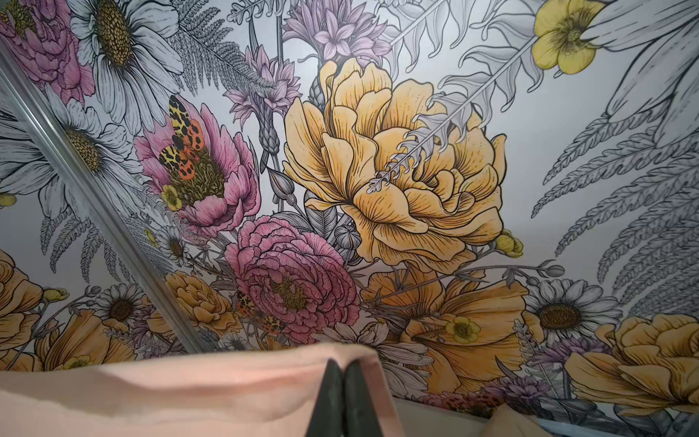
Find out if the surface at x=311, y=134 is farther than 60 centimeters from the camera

no

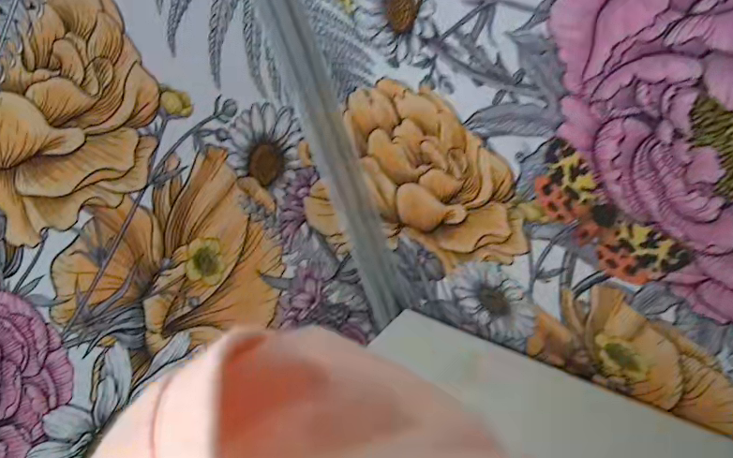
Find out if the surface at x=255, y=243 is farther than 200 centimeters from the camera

no

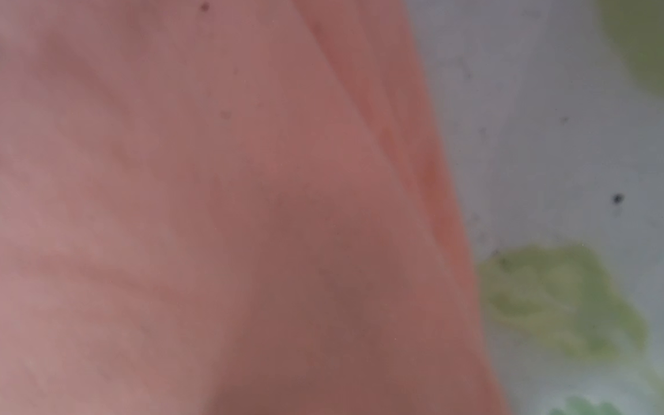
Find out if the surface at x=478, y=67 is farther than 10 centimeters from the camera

no

